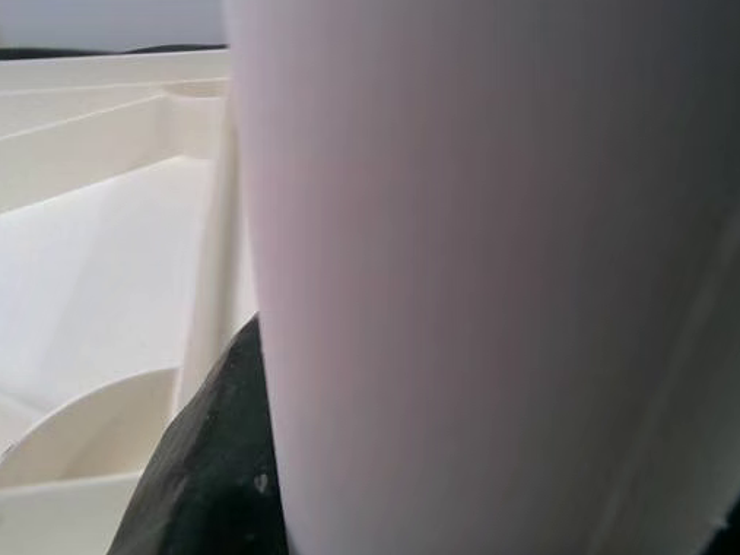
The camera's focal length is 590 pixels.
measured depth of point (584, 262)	4.6 centimetres
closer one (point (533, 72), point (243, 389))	point (533, 72)
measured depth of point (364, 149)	4.6 centimetres
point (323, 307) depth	5.4 centimetres
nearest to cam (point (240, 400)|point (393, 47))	point (393, 47)
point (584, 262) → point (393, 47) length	2.2 centimetres
